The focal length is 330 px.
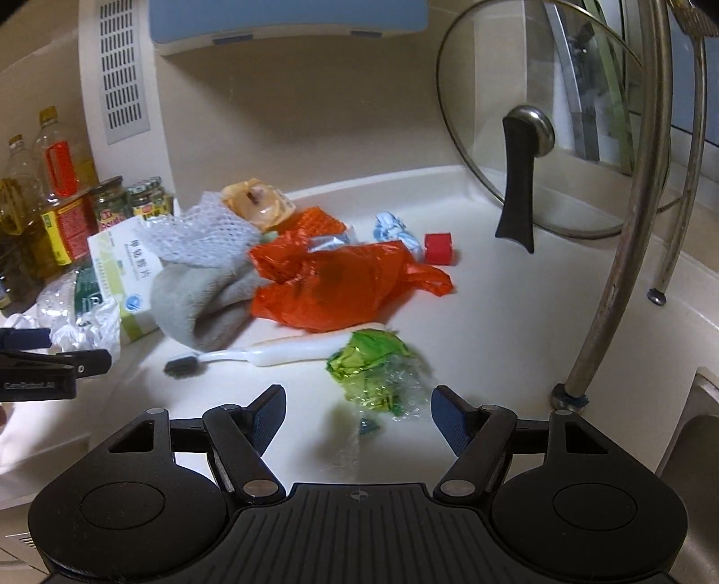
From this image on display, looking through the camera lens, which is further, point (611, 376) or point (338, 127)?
point (338, 127)

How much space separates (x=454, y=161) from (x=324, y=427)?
472 millimetres

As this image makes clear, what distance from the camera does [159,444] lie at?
0.219 feet

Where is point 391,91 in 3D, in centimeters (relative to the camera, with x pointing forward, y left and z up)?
(38.8, -4.9, 29.9)

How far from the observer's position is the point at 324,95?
35.5 centimetres

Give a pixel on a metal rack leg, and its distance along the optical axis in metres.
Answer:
(616,279), 0.138 metres

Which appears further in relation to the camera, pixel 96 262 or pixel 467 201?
pixel 467 201

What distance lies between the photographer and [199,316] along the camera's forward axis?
0.24m

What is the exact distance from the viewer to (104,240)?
287 mm

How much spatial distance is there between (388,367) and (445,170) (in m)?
0.41

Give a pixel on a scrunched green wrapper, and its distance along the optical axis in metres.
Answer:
[378, 369], 0.205 metres

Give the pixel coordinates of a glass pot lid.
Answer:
[530, 135]

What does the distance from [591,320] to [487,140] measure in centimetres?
34.9

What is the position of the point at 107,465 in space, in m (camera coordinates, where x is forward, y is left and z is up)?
(0.054, 0.054, -0.034)

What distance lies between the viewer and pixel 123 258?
11.24 inches

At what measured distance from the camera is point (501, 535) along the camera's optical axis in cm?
4.3

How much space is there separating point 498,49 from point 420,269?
40.5 cm

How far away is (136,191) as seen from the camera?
0.42m

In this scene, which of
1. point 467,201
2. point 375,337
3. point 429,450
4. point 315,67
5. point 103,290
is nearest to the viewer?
point 429,450

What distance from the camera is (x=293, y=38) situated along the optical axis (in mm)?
293

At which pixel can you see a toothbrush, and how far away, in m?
(270,353), 0.246 m

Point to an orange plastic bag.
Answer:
(342, 283)
